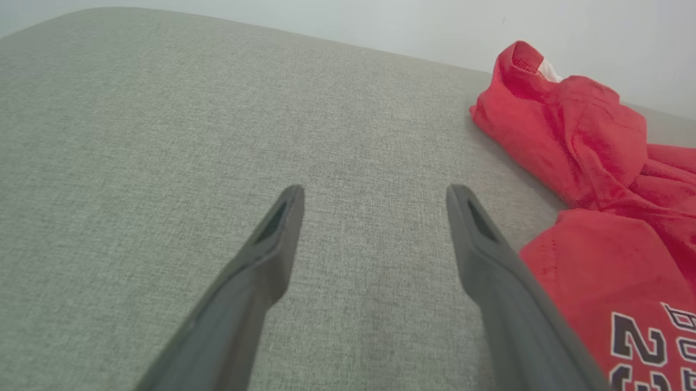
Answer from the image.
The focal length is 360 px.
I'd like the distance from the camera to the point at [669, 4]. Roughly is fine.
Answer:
51 centimeters.
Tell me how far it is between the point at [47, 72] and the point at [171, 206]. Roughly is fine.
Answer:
19 centimeters.
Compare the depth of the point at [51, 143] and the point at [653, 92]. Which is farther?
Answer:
The point at [653, 92].
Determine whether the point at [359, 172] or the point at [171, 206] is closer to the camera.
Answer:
The point at [171, 206].
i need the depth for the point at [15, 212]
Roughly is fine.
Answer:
18 centimeters.
